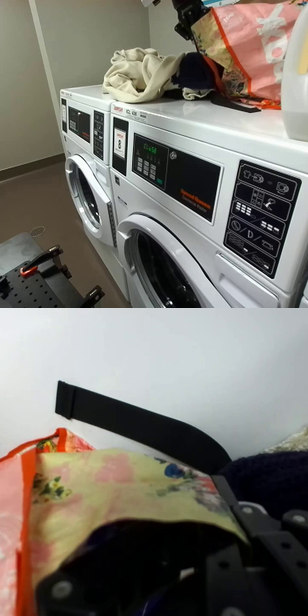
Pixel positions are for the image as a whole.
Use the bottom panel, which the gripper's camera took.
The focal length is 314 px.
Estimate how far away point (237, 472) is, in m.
0.261
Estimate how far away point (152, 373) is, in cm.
30.7
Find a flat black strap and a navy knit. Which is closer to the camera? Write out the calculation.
Flat black strap: at (141, 419), depth ≈ 33.2 cm
Navy knit: at (287, 487), depth ≈ 23.3 cm
Comparison: 23.3 < 33.2
Answer: navy knit
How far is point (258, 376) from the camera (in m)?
0.286
